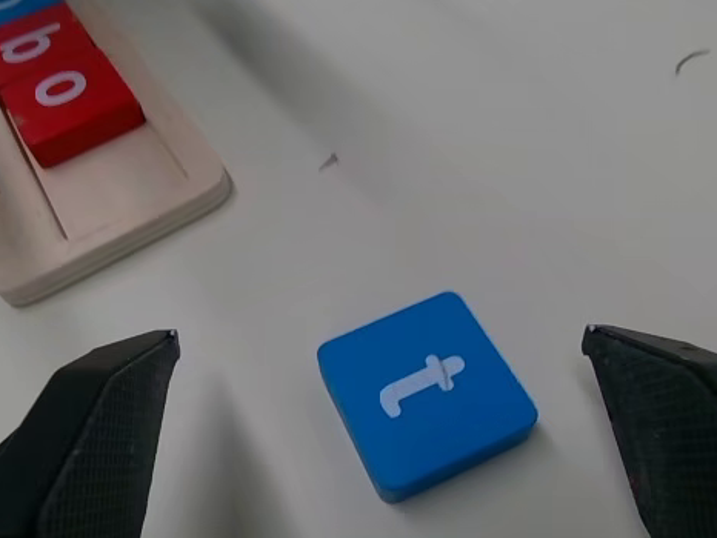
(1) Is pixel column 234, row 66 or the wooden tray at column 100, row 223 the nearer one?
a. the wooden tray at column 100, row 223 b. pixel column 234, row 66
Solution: a.
